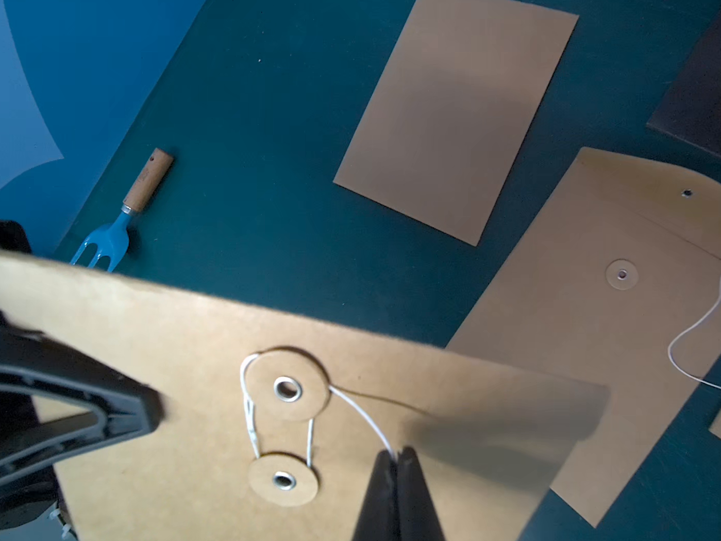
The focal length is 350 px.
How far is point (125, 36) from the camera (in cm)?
46.6
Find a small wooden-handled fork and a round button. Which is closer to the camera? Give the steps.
Small wooden-handled fork: at (108, 236), depth ≈ 45.1 cm
Round button: at (283, 481), depth ≈ 12.0 cm
Comparison: 12.0 < 45.1
Closer to the camera: round button
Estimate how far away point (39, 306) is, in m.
0.097
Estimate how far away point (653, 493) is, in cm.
27.0
